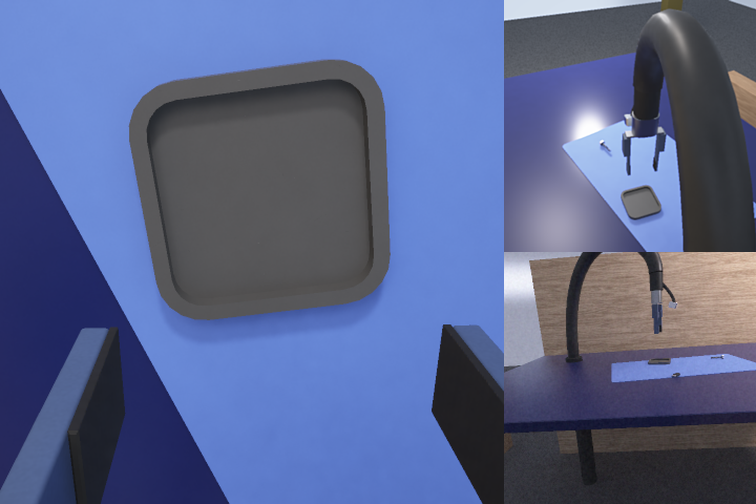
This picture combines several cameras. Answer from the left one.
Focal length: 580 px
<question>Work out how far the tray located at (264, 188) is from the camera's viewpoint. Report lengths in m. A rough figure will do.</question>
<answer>About 0.24 m.</answer>
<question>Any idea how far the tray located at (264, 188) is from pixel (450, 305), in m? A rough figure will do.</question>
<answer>About 0.10 m.</answer>
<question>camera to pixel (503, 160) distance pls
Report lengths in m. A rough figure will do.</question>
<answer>About 0.24 m.</answer>
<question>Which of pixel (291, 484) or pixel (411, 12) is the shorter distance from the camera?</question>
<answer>Pixel (411, 12).</answer>
